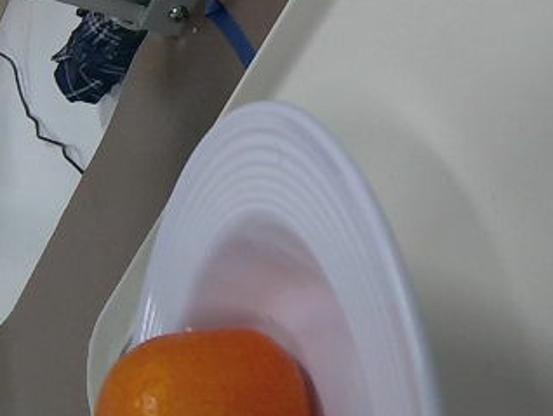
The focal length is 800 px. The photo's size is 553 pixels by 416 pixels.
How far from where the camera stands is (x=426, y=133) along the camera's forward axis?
0.269 meters

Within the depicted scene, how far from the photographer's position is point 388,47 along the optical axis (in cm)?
28.9

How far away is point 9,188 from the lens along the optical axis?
943 millimetres

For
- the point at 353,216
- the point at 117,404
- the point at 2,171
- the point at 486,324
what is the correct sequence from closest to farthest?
1. the point at 353,216
2. the point at 117,404
3. the point at 486,324
4. the point at 2,171

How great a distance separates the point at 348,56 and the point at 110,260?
21.7 cm

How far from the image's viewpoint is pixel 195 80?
0.408 meters

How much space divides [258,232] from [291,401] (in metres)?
0.045

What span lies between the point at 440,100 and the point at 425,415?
161mm

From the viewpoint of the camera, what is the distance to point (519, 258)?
232mm

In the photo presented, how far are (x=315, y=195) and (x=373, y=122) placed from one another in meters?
0.122

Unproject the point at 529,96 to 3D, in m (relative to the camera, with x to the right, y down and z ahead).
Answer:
(0.076, -0.033, 0.235)

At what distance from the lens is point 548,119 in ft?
0.749

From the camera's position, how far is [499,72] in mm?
245

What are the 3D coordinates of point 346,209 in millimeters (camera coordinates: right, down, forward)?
(14, 0, 158)

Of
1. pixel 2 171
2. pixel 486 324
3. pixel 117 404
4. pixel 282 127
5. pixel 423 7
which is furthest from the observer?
pixel 2 171

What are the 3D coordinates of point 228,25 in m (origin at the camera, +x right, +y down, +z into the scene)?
(-0.023, -0.089, 0.388)

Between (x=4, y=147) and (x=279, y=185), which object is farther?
(x=4, y=147)

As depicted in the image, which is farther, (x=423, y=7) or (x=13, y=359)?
(x=13, y=359)

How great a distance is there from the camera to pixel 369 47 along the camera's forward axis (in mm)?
299

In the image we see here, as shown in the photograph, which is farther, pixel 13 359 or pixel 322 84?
pixel 13 359

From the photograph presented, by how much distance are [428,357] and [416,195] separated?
0.147 meters

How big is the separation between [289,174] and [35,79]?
791 millimetres

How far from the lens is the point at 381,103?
289mm
